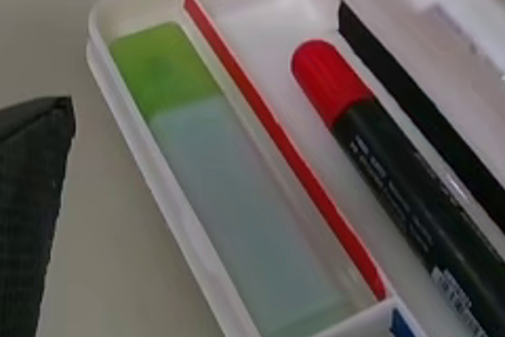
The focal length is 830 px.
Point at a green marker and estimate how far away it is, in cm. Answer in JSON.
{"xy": [291, 295], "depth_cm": 21.9}
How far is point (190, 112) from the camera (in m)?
0.248
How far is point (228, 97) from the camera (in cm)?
25.4
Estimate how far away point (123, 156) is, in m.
0.253
